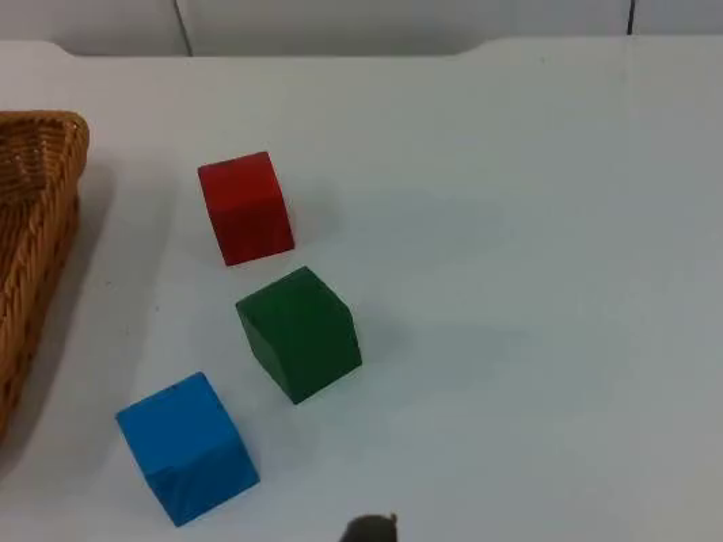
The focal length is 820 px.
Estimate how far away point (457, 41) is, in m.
0.75
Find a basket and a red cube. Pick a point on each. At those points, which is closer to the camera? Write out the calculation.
Basket: at (41, 151), depth ≈ 59.2 cm
Red cube: at (246, 206), depth ≈ 53.6 cm
Depths: 53.6 < 59.2
Closer to the camera: red cube
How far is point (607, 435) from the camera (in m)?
0.46
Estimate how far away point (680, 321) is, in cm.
51.2
